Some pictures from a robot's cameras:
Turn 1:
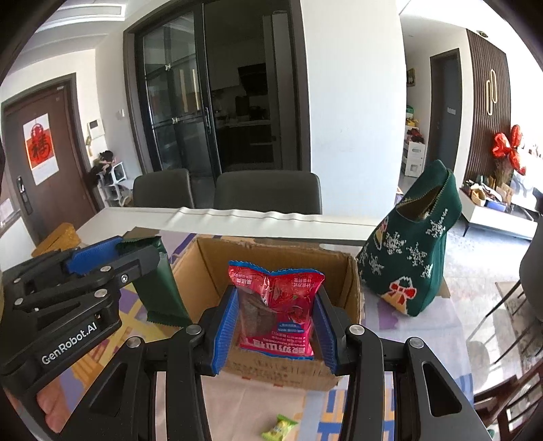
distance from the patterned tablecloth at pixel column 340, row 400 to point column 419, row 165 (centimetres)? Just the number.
361.7

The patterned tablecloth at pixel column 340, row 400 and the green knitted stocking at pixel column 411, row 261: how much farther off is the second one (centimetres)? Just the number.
5.7

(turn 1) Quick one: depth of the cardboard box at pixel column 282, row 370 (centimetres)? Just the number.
18.1

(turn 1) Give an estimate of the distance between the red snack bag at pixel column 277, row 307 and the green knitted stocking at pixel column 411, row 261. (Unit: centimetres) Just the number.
26.9

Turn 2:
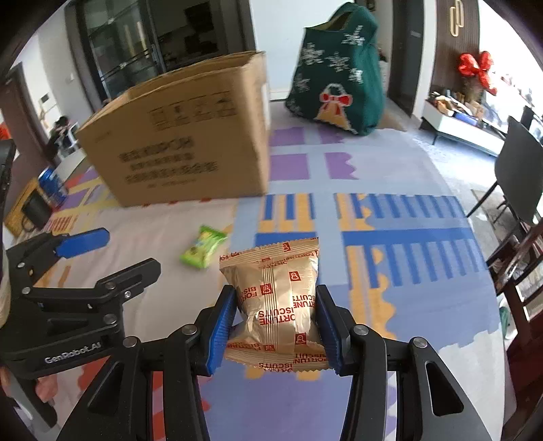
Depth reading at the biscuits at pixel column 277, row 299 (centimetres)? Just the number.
9.8

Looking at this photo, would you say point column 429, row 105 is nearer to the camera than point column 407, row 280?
no

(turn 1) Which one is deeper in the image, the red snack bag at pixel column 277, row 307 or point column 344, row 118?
point column 344, row 118

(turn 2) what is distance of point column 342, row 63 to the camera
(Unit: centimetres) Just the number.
22.5

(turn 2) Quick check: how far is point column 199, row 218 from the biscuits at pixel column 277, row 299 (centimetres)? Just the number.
17.1

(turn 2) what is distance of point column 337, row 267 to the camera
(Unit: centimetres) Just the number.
18.4

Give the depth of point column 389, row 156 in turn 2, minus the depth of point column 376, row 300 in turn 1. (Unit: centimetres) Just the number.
-8.4

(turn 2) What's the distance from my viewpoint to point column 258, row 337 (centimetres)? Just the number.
8.9

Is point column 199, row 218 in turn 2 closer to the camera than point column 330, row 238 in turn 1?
yes

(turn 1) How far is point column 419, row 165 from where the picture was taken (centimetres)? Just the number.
268.0

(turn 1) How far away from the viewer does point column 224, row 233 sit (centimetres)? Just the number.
59.1

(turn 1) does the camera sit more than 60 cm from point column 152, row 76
yes

